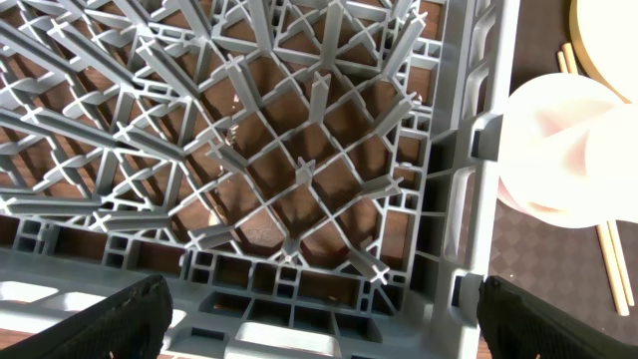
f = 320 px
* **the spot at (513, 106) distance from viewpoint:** 243mm
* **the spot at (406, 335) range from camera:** 223mm
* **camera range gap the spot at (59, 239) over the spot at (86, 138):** 35mm
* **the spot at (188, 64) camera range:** 277mm
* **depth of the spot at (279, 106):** 282mm
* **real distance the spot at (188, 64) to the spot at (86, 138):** 102mm
